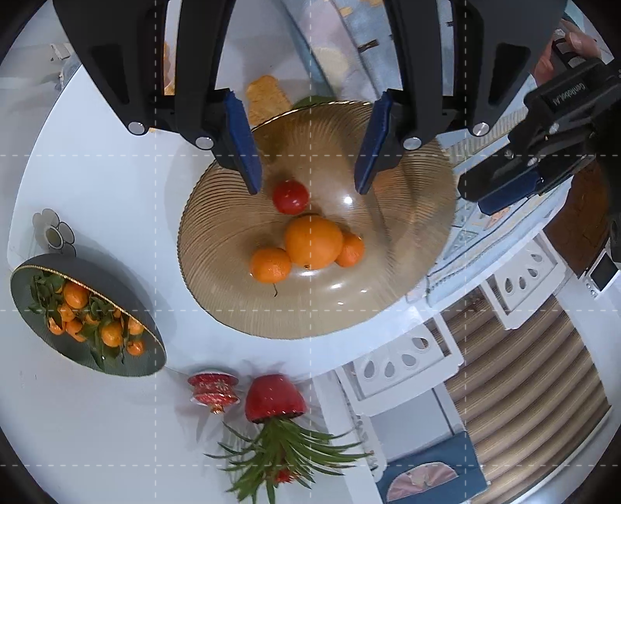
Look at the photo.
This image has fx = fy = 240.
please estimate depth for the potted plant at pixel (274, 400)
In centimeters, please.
47.0
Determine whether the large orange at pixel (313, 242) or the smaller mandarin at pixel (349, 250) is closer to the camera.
large orange
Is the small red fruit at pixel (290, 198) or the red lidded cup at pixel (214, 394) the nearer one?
small red fruit
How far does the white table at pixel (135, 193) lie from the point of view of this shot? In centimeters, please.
18.9
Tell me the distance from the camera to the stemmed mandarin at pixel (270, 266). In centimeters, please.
23.7
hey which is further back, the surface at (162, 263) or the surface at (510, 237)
surface at (510, 237)
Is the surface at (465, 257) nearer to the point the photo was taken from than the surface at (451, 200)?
no
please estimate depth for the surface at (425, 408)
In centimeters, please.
82.3
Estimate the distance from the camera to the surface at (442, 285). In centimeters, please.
44.4
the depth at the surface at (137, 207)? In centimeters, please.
19.8
